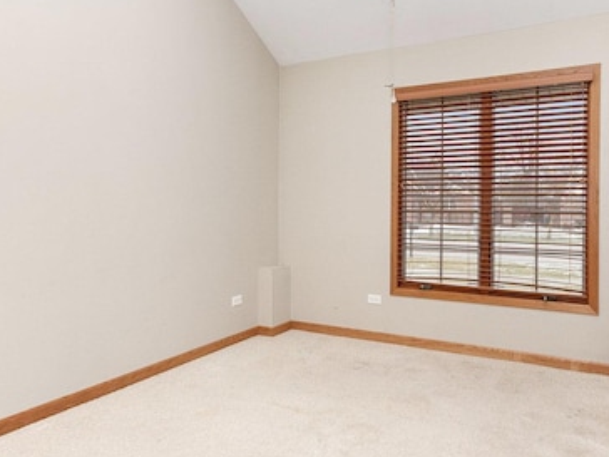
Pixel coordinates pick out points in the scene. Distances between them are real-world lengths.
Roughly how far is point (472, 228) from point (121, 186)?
2627 mm

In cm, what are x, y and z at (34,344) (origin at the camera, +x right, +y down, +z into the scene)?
(-145, 62, 278)

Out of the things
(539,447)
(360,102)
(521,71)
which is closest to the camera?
(539,447)

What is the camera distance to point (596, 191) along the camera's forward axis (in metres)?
3.36

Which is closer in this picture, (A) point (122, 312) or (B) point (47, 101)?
(B) point (47, 101)

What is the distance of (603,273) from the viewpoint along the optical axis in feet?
11.0

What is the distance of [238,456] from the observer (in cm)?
236

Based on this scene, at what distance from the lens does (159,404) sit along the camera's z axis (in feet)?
9.83

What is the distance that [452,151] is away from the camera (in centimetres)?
395

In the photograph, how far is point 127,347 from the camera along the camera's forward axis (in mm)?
3311

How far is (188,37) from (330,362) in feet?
8.67

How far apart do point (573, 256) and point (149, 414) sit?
3.01 metres

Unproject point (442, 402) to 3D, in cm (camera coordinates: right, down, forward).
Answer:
(83, 103, 295)

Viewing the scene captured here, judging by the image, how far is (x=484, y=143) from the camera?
12.5 ft

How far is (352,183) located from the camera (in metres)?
4.35

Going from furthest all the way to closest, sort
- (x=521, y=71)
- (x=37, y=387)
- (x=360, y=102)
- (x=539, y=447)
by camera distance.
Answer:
(x=360, y=102), (x=521, y=71), (x=37, y=387), (x=539, y=447)

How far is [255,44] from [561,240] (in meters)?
3.01

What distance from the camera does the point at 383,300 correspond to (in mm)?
4252

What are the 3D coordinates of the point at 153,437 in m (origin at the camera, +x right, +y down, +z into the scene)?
(-0.75, 1.04, 2.57)

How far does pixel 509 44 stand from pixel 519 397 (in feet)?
8.28

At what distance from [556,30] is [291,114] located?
2.32 meters

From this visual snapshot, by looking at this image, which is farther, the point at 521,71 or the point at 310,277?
the point at 310,277
